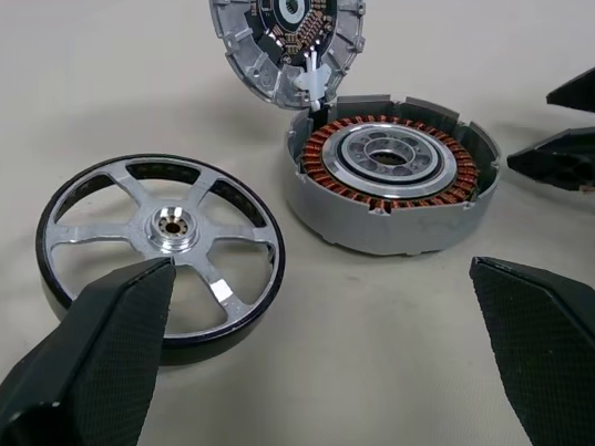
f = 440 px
1. So how much further back is point x=590, y=204 than point x=155, y=215, then? Reply in plain English.
The distance from the camera to point x=590, y=204 exceeds that to point x=155, y=215 by 6.0 centimeters.
2. what is distance of point x=432, y=200 to the camera
Reply in plain English.
The distance from the camera to point x=432, y=200 is 17.7 centimeters.
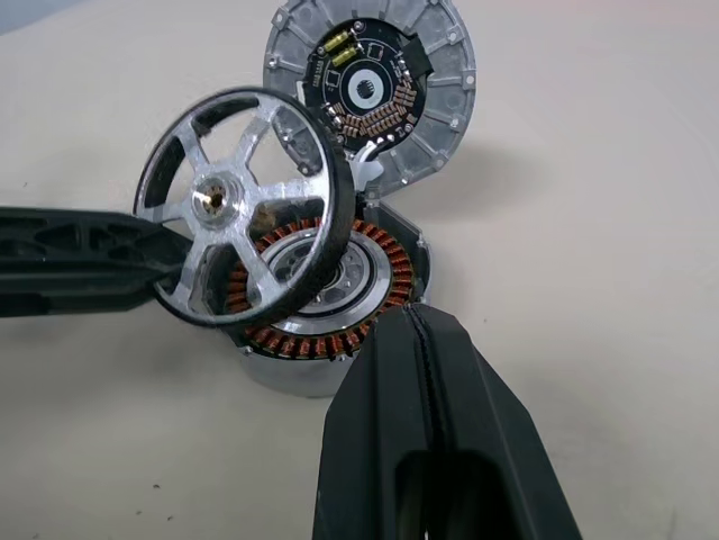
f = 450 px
3. what is distance of point x=70, y=277 to the camera
Reply in plain English.
The distance from the camera to point x=70, y=277 is 12.9 centimeters.
